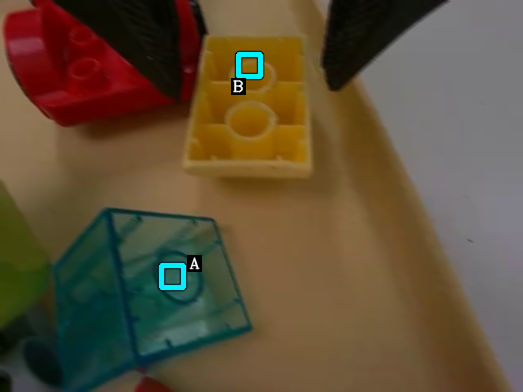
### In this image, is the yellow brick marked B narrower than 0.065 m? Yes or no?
yes

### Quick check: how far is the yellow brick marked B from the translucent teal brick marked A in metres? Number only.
0.062

